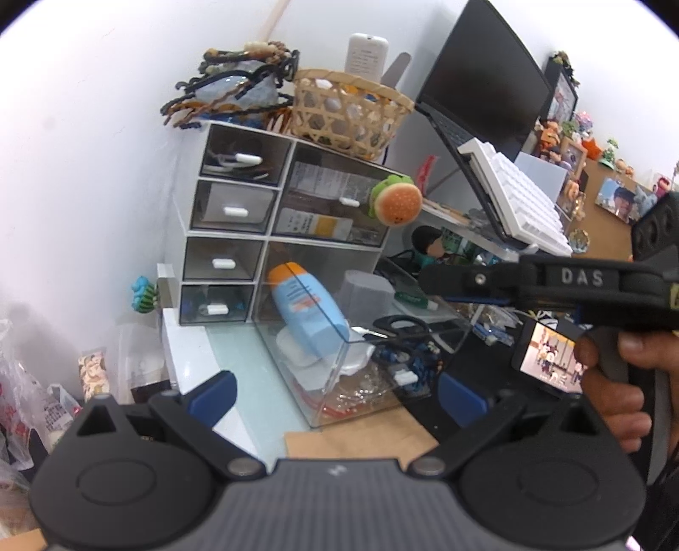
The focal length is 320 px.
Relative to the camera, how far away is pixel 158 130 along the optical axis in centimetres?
29.5

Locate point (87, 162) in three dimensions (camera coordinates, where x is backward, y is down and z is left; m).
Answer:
(-0.261, -0.165, 0.302)

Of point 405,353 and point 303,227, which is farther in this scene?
point 303,227

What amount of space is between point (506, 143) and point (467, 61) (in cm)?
24.1

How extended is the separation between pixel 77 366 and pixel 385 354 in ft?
1.55

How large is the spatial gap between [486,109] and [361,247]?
0.39m

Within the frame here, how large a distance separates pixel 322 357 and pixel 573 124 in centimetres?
91.2

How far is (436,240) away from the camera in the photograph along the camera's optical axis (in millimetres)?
576

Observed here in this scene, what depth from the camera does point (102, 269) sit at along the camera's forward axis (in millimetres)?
338

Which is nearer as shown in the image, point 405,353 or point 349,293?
point 405,353

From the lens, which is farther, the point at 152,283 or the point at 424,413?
the point at 152,283

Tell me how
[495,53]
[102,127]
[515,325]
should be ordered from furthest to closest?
[515,325]
[495,53]
[102,127]

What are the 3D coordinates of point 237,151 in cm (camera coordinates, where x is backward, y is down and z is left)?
(-22.5, -11.9, 8.1)

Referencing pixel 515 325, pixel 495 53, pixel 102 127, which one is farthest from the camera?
pixel 515 325

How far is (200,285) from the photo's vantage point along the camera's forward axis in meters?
0.27

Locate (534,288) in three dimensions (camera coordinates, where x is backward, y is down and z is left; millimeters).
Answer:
(-124, -5, -90)

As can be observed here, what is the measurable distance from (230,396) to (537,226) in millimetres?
399

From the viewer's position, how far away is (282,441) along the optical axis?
8.18 inches

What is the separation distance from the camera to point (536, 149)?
63.9 centimetres

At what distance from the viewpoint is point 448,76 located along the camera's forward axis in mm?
371

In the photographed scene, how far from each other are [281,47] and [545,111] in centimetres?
74.1

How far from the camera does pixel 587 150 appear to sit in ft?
1.99

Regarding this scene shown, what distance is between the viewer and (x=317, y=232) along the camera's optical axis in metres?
0.31
